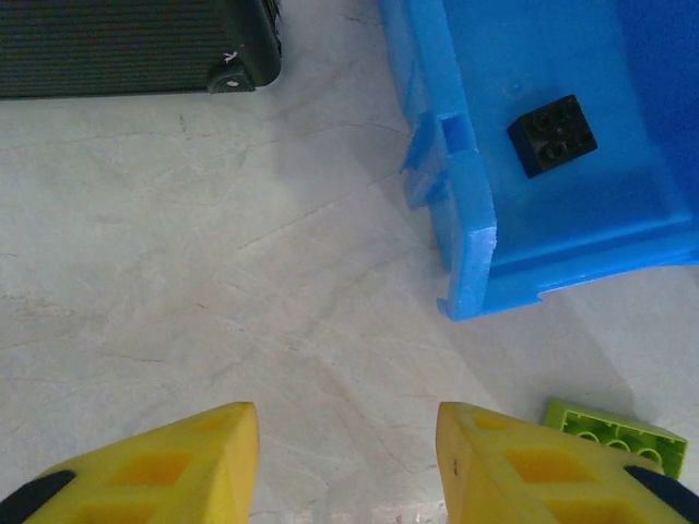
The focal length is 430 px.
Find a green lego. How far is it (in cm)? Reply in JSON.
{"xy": [618, 431], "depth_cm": 22.2}
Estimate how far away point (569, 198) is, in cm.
23.8
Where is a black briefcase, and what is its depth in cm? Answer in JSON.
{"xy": [130, 44], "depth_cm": 18.2}
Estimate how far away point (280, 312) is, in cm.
24.6
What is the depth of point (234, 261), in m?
0.25
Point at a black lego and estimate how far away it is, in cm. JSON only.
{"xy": [552, 132], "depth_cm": 22.3}
